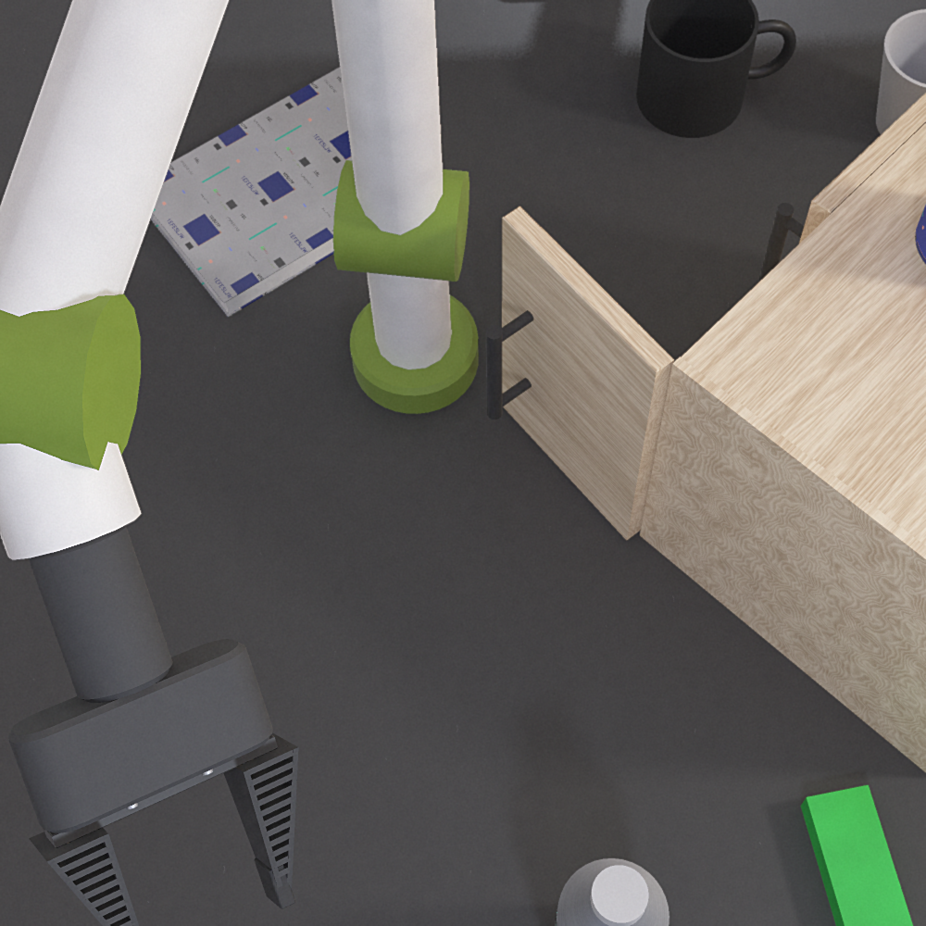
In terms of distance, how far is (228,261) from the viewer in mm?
1196

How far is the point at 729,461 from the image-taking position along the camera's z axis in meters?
0.92

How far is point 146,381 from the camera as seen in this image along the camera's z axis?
3.845 feet

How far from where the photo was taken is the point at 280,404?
116.0 cm

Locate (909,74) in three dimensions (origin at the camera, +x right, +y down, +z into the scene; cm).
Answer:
(36.5, -31.7, 125.9)

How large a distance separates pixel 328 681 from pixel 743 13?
62.4 cm

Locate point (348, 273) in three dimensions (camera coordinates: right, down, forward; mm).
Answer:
(-90, -149, 1213)

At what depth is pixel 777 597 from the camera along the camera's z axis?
1005 millimetres

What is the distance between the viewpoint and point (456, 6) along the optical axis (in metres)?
1.34

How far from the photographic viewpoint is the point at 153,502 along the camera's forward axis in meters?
1.12

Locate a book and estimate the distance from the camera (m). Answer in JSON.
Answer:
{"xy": [259, 196], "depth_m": 1.224}

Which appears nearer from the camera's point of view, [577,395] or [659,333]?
[577,395]

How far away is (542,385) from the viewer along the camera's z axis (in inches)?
41.63

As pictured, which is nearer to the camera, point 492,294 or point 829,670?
point 829,670

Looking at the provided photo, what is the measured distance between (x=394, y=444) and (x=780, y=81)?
46.5 cm

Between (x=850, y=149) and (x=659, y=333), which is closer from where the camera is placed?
(x=659, y=333)

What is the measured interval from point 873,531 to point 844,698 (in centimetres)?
21.9

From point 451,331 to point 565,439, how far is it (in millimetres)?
131
